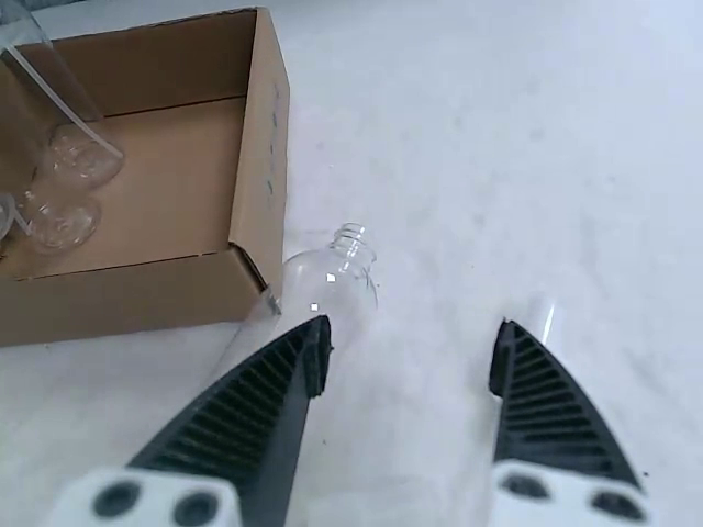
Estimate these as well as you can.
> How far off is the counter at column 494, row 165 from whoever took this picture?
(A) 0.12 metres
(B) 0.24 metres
B
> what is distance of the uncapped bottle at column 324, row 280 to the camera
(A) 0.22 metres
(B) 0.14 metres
A
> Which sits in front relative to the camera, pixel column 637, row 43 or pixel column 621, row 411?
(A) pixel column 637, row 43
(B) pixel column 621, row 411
B
